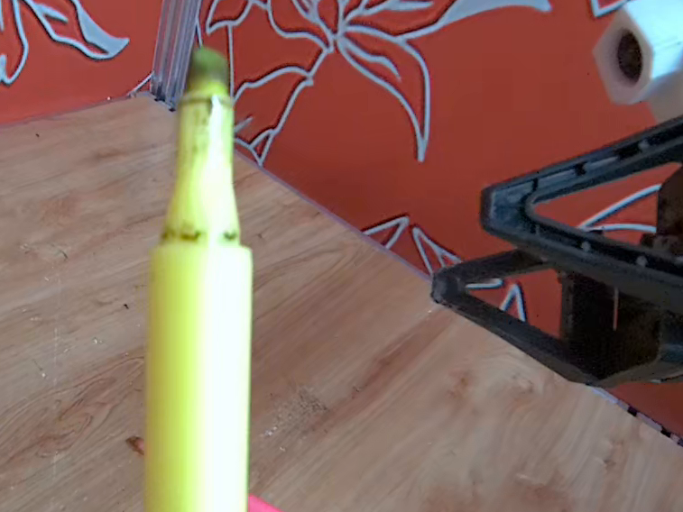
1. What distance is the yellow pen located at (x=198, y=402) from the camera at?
7.9 centimetres
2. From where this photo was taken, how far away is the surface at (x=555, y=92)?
64.8 centimetres
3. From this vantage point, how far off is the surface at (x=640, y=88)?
30.1 centimetres
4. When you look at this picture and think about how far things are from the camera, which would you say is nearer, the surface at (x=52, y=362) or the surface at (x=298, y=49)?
The surface at (x=52, y=362)
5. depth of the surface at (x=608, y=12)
61.4 centimetres
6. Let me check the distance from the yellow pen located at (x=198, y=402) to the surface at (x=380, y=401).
42.4 centimetres
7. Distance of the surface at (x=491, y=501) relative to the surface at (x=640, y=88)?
27.1 centimetres
